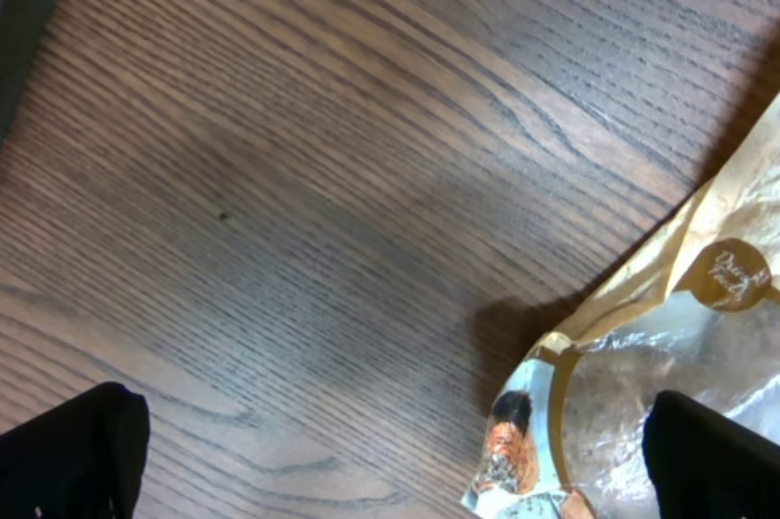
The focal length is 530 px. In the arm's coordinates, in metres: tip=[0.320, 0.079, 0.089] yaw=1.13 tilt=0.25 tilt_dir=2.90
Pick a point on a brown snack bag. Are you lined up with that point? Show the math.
Brown snack bag: pixel (740, 318)
Going straight down, the gripper lands at: (402, 266)
Gap right in the picture ≈ 0.105 m
Gap up in the picture ≈ -0.006 m
Picture right, in the arm's axes = (cos(yaw), sin(yaw)) = (cos(1.13), sin(1.13)) = (0.427, 0.904)
Picture up, in the arm's axes = (-sin(yaw), cos(yaw)) = (-0.904, 0.427)
Move = gap right × picture right + gap up × picture up = 0.105 × (0.427, 0.904) + (-0.006) × (-0.904, 0.427) = (0.050, 0.092) m
Goal = tip + move = (0.320, 0.079) + (0.050, 0.092) = (0.370, 0.171) m
Length of the move = √(0.050² + 0.092²) = 0.105 m
Lined up (within 0.02 m)? 0.105 ≥ 0.02, so no
